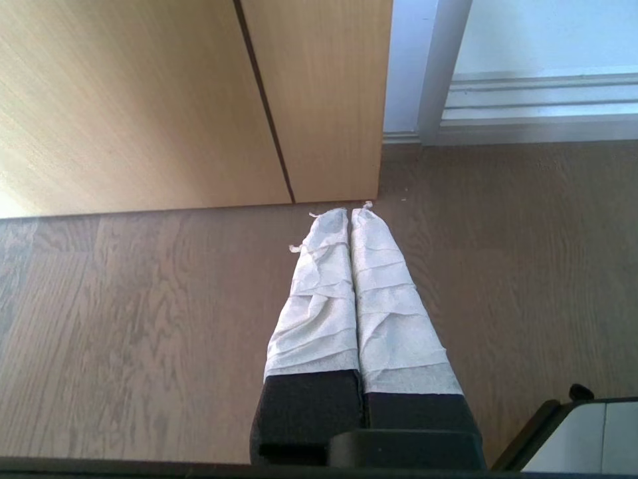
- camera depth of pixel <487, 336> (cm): 70.6
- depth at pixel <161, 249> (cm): 81.6
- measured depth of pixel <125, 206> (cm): 81.2
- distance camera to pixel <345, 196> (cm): 80.4
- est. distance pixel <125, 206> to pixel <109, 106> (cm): 29.5
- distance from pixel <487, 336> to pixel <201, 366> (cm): 47.9
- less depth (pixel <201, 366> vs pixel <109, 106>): pixel <109, 106>
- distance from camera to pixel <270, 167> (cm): 70.7
